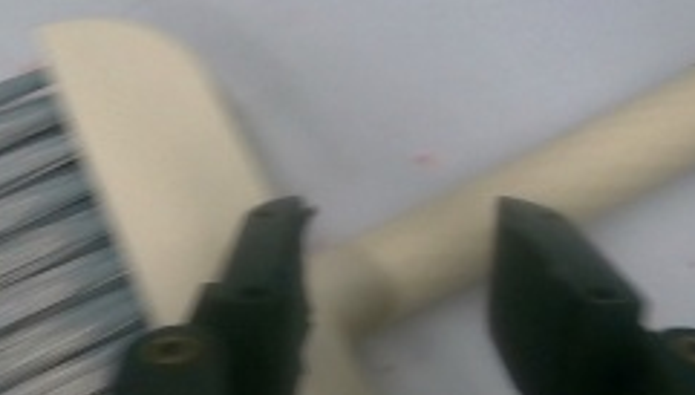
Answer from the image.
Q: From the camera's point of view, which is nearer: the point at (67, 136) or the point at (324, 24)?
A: the point at (67, 136)
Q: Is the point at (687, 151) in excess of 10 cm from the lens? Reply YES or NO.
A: YES
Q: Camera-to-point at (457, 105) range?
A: 17.1 cm
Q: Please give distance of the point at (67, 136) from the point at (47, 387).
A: 6.3 cm
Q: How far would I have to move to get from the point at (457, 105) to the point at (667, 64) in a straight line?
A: 6.9 cm
